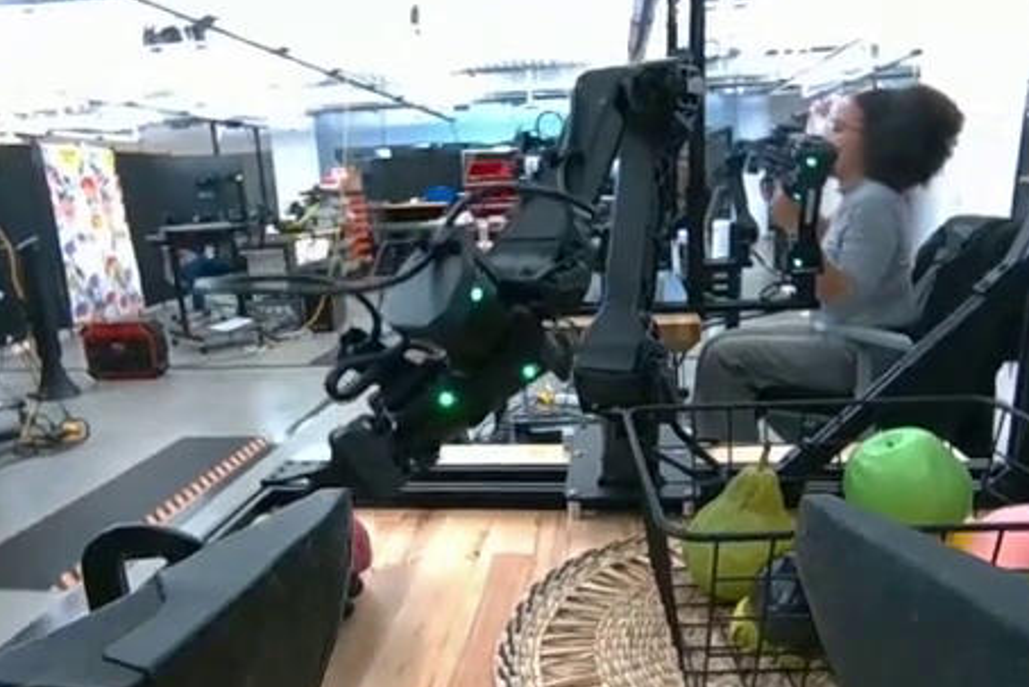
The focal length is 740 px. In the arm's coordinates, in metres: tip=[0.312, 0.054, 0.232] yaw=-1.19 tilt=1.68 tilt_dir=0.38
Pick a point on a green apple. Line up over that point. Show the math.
Green apple: pixel (905, 477)
Going straight down, the gripper lands: below the picture
Gap right in the picture ≈ 0.229 m
Gap up in the picture ≈ 0.350 m
Picture right, in the arm's axes = (cos(yaw), sin(yaw)) = (cos(-1.19), sin(-1.19)) = (0.372, -0.928)
Picture up, in the arm's axes = (-sin(yaw), cos(yaw)) = (0.928, 0.372)
Move = gap right × picture right + gap up × picture up = 0.229 × (0.372, -0.928) + 0.350 × (0.928, 0.372) = (0.410, -0.082) m
New position = tip + move = (0.312, 0.054) + (0.410, -0.082) = (0.722, -0.028) m
Length of the move = √(0.410² + (-0.082)²) = 0.418 m
Lined up before the move (within 0.02 m)? 0.418 ≥ 0.02, so no
